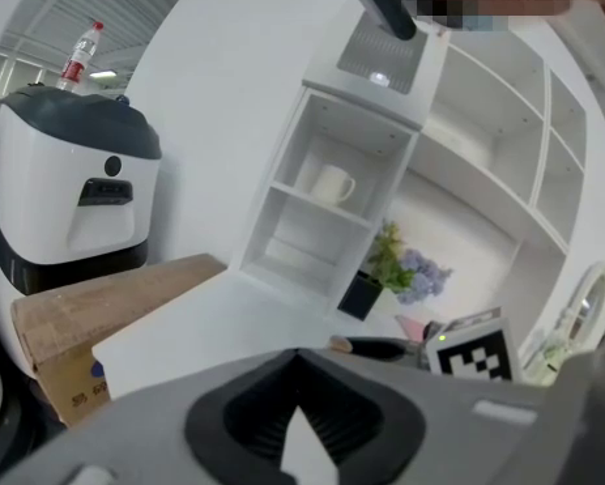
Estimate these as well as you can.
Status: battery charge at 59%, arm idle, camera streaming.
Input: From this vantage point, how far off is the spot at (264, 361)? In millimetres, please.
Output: 88 mm
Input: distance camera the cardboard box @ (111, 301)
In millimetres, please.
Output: 280 mm
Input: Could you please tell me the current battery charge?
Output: The battery is at 59%.
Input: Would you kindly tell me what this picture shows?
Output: It shows a tilted indoor view over a dark gripper, with white shelves, a white mug, a plant with purple and yellow flowers, a cardboard box, and a white and dark grey machine with a bottle on top.
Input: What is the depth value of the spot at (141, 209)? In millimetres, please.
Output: 517 mm
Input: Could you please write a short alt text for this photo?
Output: A tilted wrist-camera view of a white shelving unit holding a mug, with a potted plant and a cardboard box nearby.
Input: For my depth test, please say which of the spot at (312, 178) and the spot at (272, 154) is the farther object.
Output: The spot at (312, 178)
